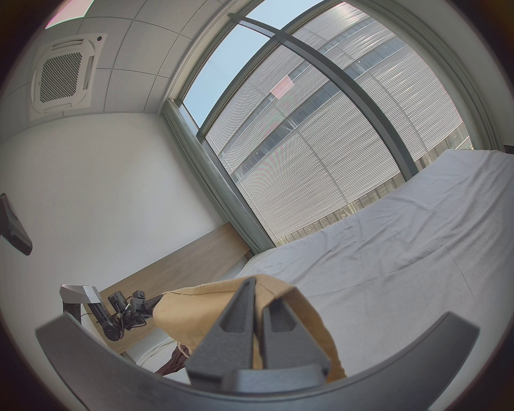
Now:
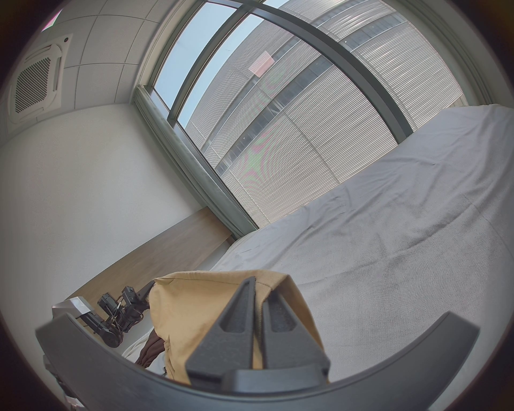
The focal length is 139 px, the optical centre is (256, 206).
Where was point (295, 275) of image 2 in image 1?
[320, 287]
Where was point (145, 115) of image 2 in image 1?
[174, 128]
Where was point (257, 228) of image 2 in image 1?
[274, 245]
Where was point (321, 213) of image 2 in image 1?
[337, 240]
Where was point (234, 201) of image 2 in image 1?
[255, 219]
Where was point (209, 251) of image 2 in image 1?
[230, 264]
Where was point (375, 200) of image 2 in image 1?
[381, 234]
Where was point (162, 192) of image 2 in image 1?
[189, 205]
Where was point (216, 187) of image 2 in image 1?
[241, 206]
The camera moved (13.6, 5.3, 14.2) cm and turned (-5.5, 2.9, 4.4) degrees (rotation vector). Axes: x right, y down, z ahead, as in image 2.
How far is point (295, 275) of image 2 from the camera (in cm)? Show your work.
Same point in image 1: (320, 287)
Lens distortion: too large to triangulate
Depth by eye ~ 35.4 cm
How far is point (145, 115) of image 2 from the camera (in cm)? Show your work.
Same point in image 1: (174, 128)
Lens distortion: too large to triangulate
Depth by eye ~ 125.9 cm
